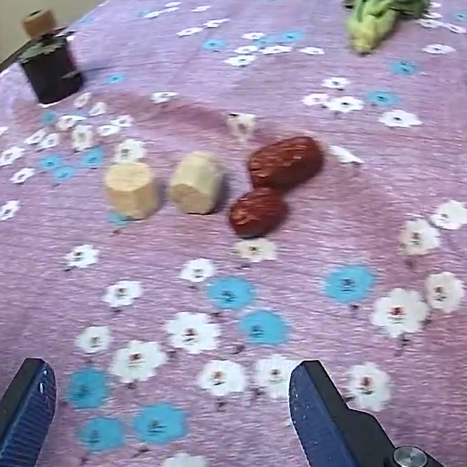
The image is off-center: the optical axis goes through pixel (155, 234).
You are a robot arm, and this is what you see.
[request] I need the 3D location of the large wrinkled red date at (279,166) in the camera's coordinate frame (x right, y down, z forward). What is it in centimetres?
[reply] (6.0, -4.4, 24.2)
